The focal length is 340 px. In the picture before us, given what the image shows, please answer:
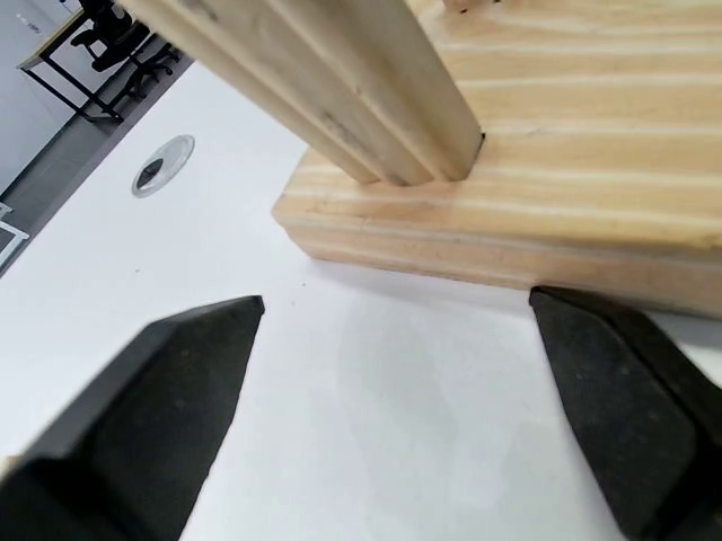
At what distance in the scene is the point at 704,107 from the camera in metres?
0.073

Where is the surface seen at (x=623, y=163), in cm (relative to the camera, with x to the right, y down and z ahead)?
(5.4, -2.8, 7.5)

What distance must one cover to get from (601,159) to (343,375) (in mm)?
94

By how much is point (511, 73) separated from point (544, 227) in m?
0.058

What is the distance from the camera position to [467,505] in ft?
0.279

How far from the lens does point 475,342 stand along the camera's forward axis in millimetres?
103

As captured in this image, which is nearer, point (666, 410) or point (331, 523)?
point (666, 410)

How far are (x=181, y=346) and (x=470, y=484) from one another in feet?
0.248

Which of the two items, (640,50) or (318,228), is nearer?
(640,50)

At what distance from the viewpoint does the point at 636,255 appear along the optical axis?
0.233ft

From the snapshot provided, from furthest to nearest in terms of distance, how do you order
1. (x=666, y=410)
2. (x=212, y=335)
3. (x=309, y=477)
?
1. (x=309, y=477)
2. (x=212, y=335)
3. (x=666, y=410)

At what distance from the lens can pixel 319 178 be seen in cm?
13.1

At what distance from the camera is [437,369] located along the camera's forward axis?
104mm

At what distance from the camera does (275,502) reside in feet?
0.349

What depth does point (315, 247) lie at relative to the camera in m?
0.140

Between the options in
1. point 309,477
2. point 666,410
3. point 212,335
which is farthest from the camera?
point 309,477

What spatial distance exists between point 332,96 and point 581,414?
0.283 ft

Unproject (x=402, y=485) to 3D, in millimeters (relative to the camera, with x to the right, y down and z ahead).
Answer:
(7, 54, 93)

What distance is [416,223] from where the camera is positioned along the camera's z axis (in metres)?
0.096

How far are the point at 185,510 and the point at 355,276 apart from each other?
0.295 ft

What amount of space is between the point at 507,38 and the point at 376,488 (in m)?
0.145

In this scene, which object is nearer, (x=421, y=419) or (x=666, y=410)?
(x=666, y=410)

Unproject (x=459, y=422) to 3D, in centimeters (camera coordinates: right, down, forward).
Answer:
(2.3, 3.7, 9.5)
